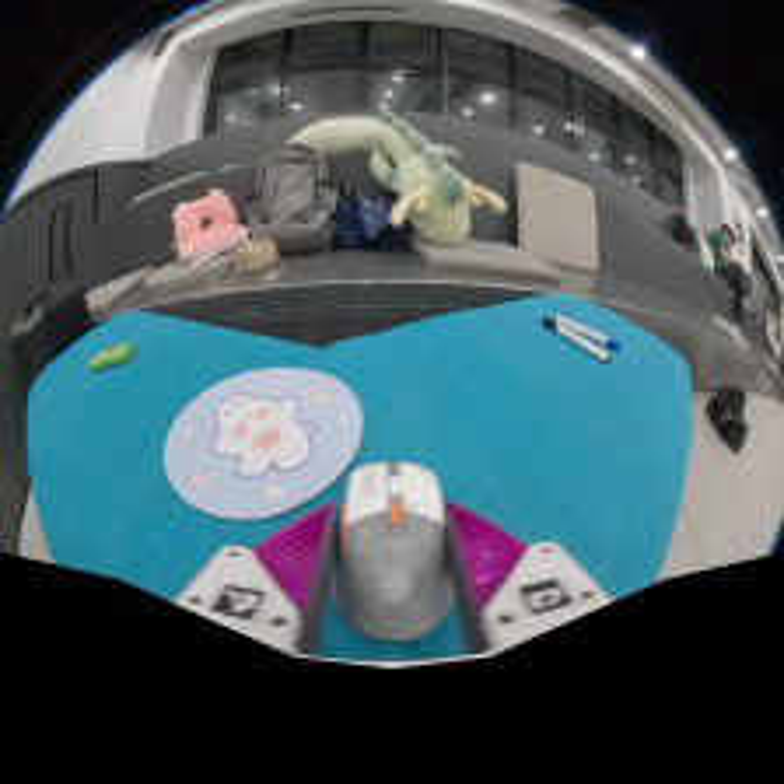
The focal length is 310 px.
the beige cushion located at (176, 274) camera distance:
29.0 inches
